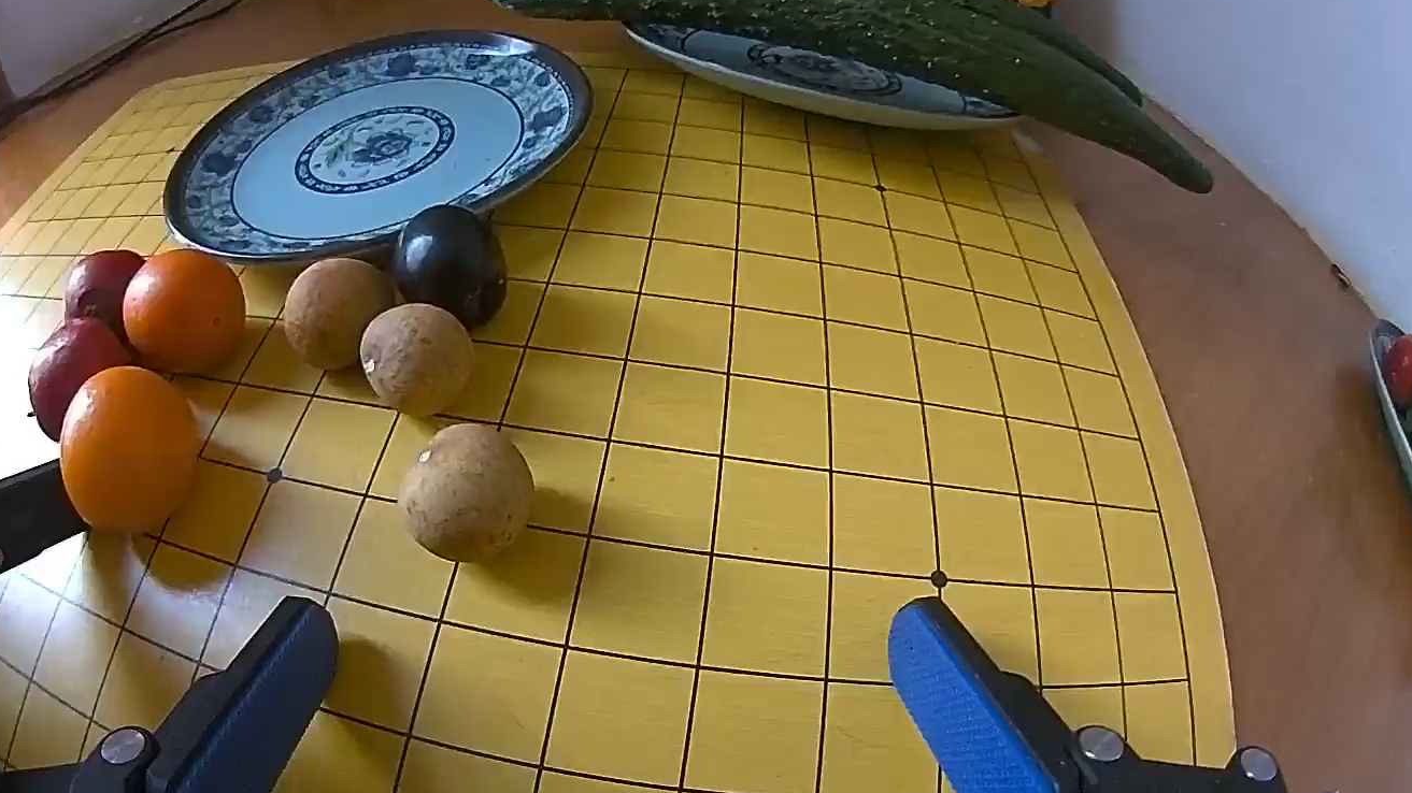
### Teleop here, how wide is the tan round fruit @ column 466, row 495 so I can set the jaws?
approx. 22 mm

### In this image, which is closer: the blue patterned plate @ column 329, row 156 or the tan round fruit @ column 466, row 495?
the tan round fruit

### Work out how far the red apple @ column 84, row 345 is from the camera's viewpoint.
approx. 120 mm

